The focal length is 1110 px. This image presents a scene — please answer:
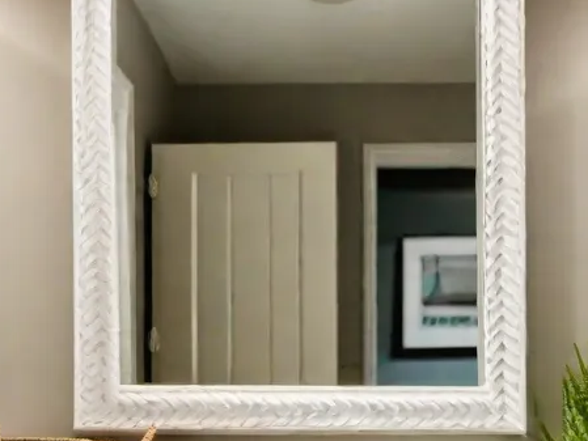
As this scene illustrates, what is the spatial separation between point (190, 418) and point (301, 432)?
6.0 inches

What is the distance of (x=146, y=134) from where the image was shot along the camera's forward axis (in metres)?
1.56

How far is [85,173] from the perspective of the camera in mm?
1549

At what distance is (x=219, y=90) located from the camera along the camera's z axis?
1.56 metres

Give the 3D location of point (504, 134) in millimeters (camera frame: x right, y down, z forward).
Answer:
(289, -118, 1529)

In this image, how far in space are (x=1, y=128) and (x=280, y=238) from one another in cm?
43

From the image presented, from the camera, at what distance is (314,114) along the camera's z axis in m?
1.56

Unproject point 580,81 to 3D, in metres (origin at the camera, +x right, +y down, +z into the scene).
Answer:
(0.40, -0.19, 1.57)

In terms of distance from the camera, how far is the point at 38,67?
159 cm

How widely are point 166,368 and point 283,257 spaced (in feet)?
0.73

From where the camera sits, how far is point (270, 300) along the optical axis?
152cm

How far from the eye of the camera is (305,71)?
157cm

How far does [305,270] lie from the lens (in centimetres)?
152

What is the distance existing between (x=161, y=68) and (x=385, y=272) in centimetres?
42

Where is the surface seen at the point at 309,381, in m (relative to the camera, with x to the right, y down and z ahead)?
(0.02, 0.22, 1.51)

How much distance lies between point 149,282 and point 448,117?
1.54 ft

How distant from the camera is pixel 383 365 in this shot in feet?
4.95

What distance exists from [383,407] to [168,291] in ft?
1.10
